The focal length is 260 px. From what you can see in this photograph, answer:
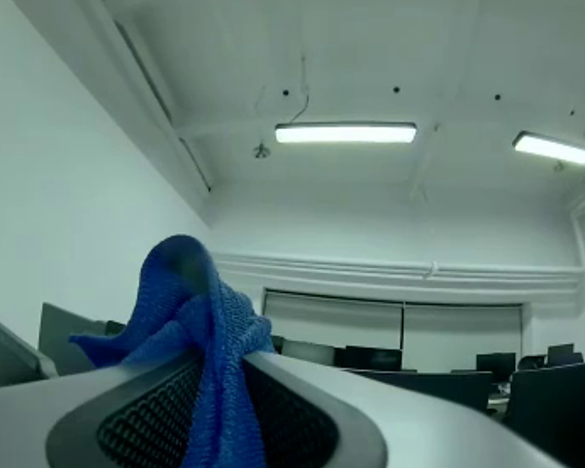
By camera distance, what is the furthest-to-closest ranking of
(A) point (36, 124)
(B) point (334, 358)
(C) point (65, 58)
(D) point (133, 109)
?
(B) point (334, 358), (D) point (133, 109), (C) point (65, 58), (A) point (36, 124)

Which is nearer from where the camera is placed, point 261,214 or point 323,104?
point 323,104

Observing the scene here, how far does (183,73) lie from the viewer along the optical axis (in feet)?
7.110

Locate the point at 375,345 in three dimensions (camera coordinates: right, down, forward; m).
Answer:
(0.987, 1.265, 2.884)

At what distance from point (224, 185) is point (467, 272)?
10.613 feet

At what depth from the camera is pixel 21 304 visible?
2.719 ft

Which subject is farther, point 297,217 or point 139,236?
point 297,217

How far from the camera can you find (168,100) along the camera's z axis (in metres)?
2.387

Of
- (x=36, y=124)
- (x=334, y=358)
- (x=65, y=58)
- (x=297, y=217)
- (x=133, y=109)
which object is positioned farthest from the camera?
(x=297, y=217)

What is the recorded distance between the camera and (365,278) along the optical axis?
2.815 meters

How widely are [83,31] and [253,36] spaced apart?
146.2 centimetres

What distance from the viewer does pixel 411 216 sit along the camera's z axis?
10.213 ft

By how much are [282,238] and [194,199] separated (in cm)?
131.5

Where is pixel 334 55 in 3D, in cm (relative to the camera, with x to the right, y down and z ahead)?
(43.3, -153.9, 199.8)

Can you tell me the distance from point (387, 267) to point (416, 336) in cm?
97.1

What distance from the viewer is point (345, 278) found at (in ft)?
9.403

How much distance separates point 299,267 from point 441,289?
5.212 feet

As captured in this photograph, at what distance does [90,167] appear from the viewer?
1349mm

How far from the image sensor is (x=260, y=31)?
1.814 metres

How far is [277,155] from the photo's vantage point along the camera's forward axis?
3.105 m

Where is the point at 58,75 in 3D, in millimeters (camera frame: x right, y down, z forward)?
(-1381, -998, 988)

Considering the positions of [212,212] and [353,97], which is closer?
[353,97]

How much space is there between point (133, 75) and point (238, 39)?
3.468 feet
